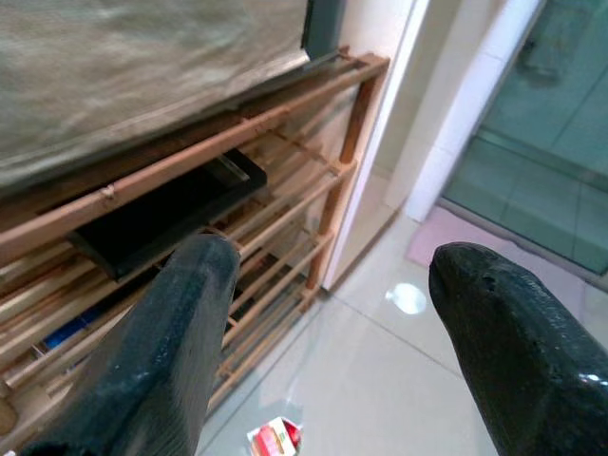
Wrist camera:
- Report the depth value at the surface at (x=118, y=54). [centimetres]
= 23.5
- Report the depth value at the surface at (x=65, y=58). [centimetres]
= 21.2
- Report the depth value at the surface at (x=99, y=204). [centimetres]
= 26.2
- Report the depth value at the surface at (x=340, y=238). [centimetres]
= 84.7
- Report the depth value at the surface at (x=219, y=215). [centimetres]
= 51.7
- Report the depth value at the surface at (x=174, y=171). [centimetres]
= 30.5
